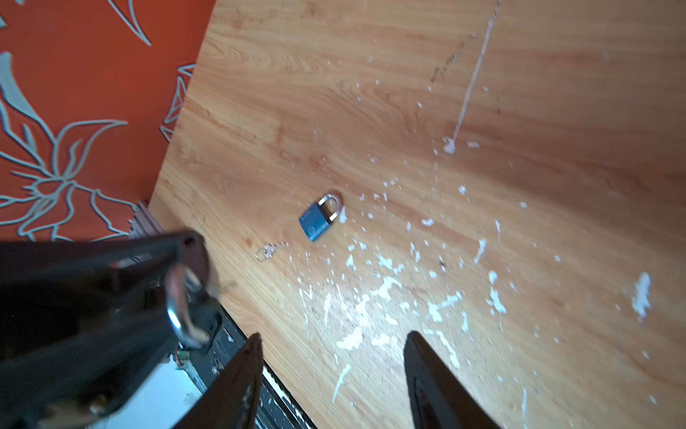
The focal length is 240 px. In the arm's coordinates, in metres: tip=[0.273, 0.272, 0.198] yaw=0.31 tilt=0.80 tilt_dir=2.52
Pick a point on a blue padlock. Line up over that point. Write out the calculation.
Blue padlock: at (316, 222)
Going straight down, the gripper lands at: (425, 283)
Offset right in the picture: about -0.126 m
Offset up in the picture: about 0.065 m
Picture right, in the arm's axes = (cos(yaw), sin(yaw)) = (cos(0.31), sin(0.31)) = (0.952, 0.305)
Picture up, in the arm's axes = (-sin(yaw), cos(yaw)) = (-0.305, 0.952)
Move = offset right * picture right + offset up * picture up = -0.126 * (0.952, 0.305) + 0.065 * (-0.305, 0.952) = (-0.140, 0.023) m
Goal = tip + move = (0.273, 0.272) + (-0.140, 0.023) = (0.133, 0.295) m
Distance to move = sqrt((-0.140)^2 + 0.023^2) = 0.142 m
Lined up before the move (within 0.02 m)? 0.142 >= 0.02, so no
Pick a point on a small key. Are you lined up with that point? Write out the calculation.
Small key: at (271, 250)
Going straight down, the gripper lands at: (425, 283)
Offset right in the picture: about -0.218 m
Offset up in the picture: about 0.030 m
Picture right, in the arm's axes = (cos(yaw), sin(yaw)) = (cos(0.31), sin(0.31)) = (0.952, 0.305)
Picture up, in the arm's axes = (-sin(yaw), cos(yaw)) = (-0.305, 0.952)
Move = offset right * picture right + offset up * picture up = -0.218 * (0.952, 0.305) + 0.030 * (-0.305, 0.952) = (-0.217, -0.038) m
Goal = tip + move = (0.273, 0.272) + (-0.217, -0.038) = (0.056, 0.234) m
Distance to move = sqrt((-0.217)^2 + (-0.038)^2) = 0.220 m
Lined up (within 0.02 m)? 0.220 >= 0.02, so no
